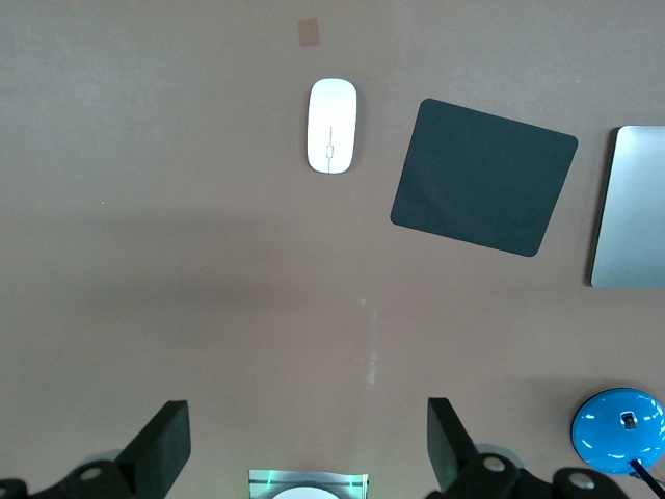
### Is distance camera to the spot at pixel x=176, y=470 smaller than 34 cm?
yes

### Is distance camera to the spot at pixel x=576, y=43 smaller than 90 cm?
yes

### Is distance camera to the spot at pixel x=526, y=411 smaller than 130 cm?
yes

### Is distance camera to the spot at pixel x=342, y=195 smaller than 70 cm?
yes

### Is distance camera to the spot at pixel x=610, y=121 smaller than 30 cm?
no

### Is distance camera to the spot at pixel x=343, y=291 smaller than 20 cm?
no

